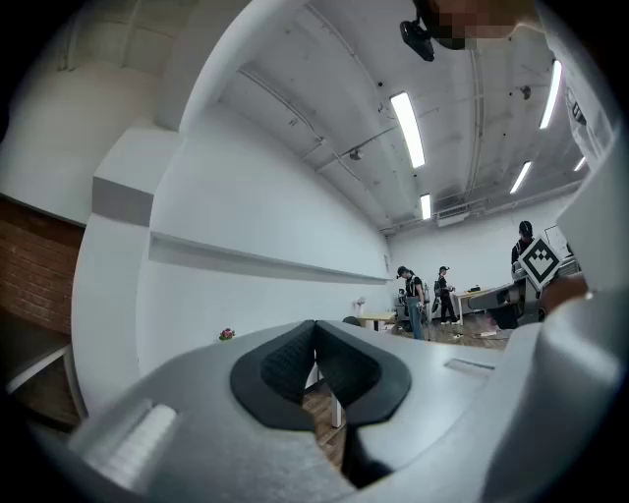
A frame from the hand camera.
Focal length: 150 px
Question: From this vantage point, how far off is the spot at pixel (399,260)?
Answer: 4840 mm, roughly.

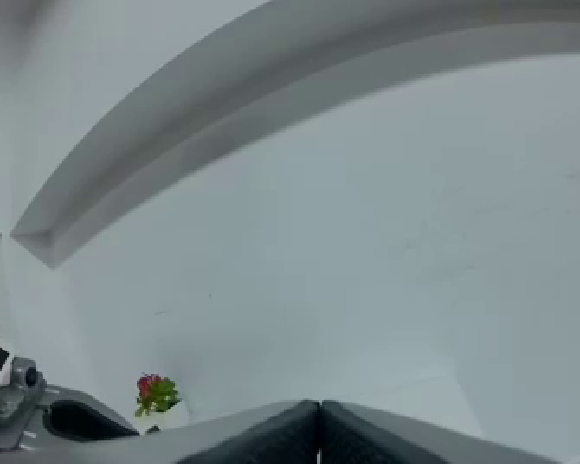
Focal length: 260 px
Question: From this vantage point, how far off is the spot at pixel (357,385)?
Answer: 459 mm, roughly.

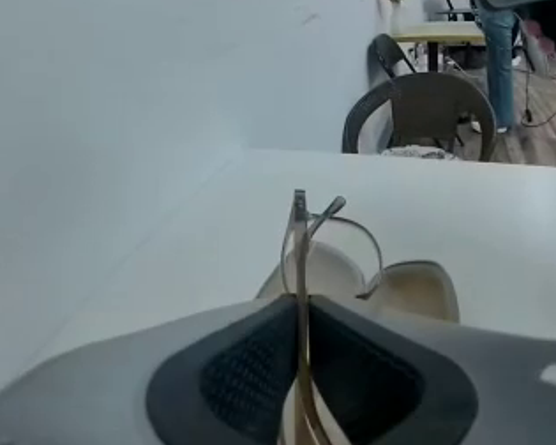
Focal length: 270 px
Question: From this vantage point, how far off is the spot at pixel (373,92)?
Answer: 958 mm, roughly.

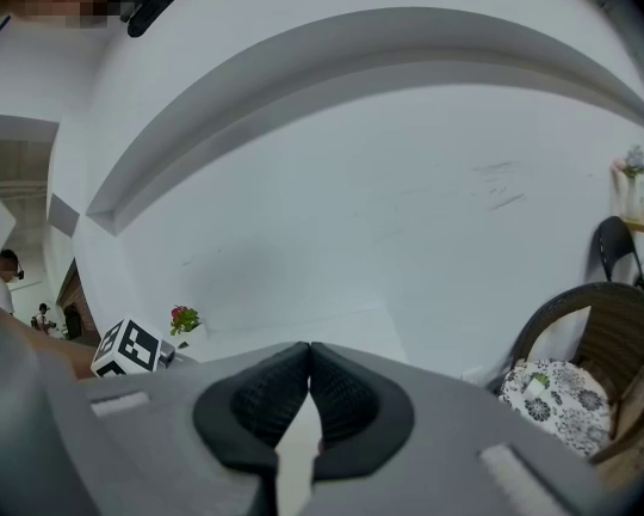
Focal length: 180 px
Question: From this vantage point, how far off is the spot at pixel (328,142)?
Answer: 426 mm, roughly.

